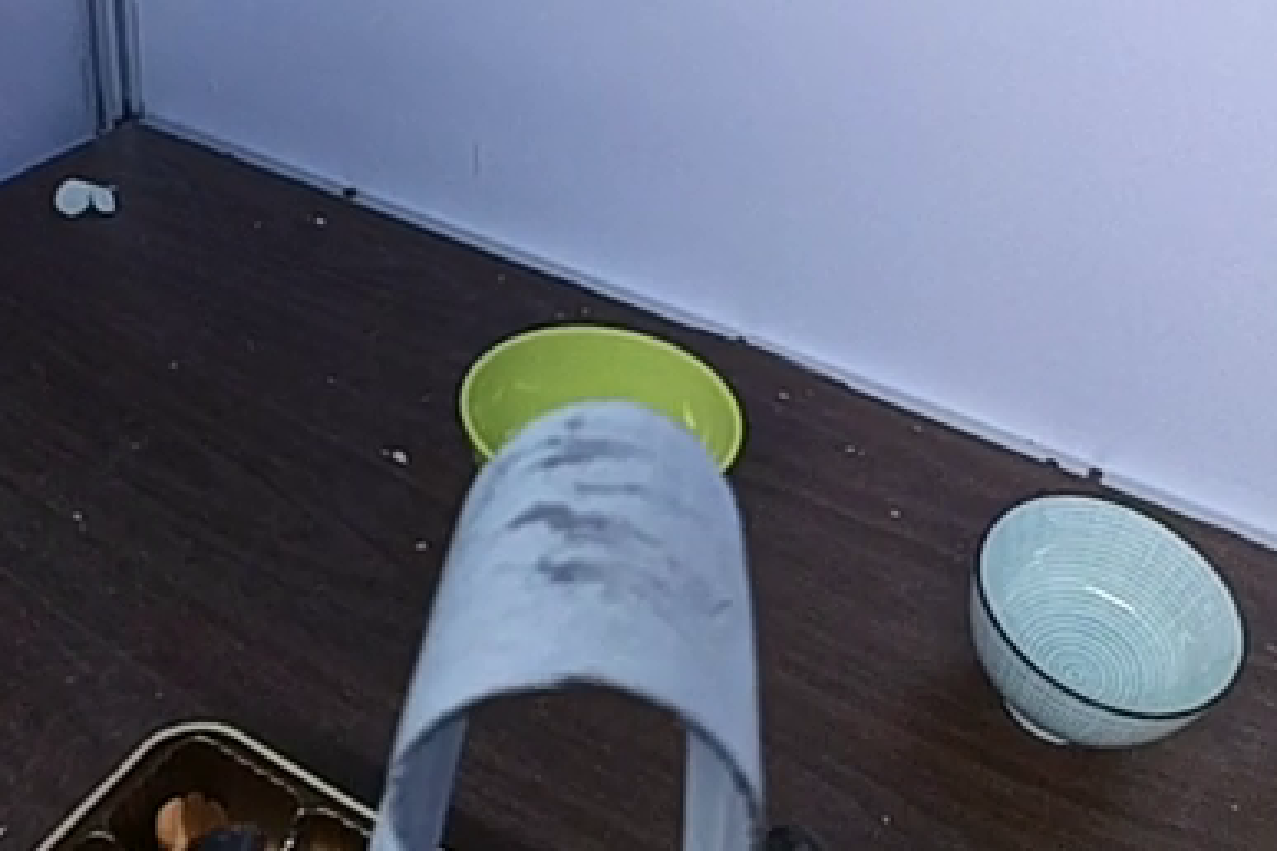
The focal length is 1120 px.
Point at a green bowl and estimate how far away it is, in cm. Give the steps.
Location: (569, 364)
Edges: (460, 390), (734, 398)
Size in the image = √((734 - 460)² + (398 - 390)²) = 274 px
Real size ≈ 11.3 cm
Depth = focal length × real size / size in the image = 1120 × 11.3 / 274 = 46.2 cm
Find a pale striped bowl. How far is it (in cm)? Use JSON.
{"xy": [1110, 634], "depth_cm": 37.7}
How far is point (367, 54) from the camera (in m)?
0.671
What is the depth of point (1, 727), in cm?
34.6
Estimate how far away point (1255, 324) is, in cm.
44.7
